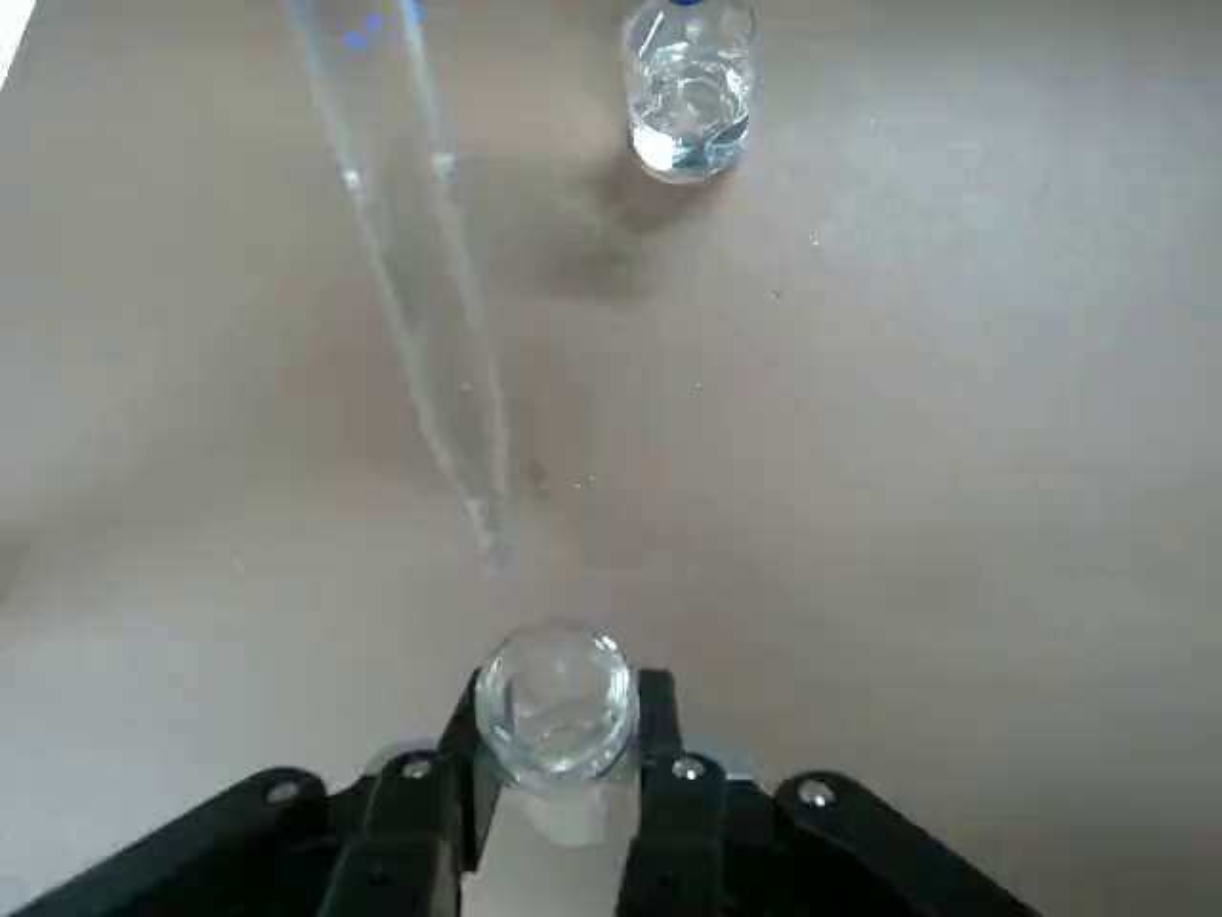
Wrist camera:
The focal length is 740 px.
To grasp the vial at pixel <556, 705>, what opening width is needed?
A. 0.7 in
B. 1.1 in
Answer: B. 1.1 in
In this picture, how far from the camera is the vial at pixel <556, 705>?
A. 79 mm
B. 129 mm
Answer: B. 129 mm
